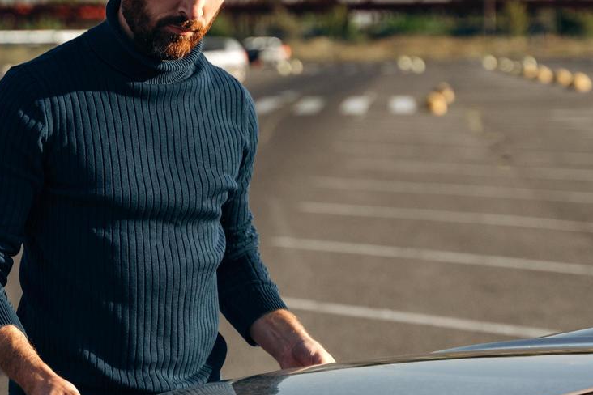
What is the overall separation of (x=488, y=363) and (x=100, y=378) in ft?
2.55

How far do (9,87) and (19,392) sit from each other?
0.61m

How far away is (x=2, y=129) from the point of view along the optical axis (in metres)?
2.51

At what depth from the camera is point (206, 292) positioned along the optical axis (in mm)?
2738

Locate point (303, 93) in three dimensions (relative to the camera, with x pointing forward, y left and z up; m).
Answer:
(36.45, -0.19, 2.87)

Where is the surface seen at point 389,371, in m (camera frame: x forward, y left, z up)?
(2.36, -0.16, -0.31)

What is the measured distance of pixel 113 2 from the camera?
2.75 metres

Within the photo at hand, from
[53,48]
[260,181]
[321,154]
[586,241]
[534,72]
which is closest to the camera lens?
[53,48]

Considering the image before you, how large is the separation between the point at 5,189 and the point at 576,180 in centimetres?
1345

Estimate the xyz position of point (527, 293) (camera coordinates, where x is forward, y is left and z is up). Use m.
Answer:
(8.71, -1.51, -0.63)

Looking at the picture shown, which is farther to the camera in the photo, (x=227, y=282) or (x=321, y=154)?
(x=321, y=154)

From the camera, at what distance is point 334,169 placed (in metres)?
16.7

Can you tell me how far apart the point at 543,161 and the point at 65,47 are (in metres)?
15.4

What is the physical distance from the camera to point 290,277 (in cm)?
928

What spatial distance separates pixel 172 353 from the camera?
2.68 metres

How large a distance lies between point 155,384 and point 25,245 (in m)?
0.39

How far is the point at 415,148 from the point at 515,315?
11711mm

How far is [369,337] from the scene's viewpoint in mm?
7304

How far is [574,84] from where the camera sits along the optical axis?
122ft

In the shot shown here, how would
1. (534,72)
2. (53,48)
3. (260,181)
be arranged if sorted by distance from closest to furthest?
1. (53,48)
2. (260,181)
3. (534,72)

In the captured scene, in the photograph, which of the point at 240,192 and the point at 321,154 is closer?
the point at 240,192

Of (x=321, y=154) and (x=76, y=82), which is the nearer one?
(x=76, y=82)

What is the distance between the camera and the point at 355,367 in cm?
249
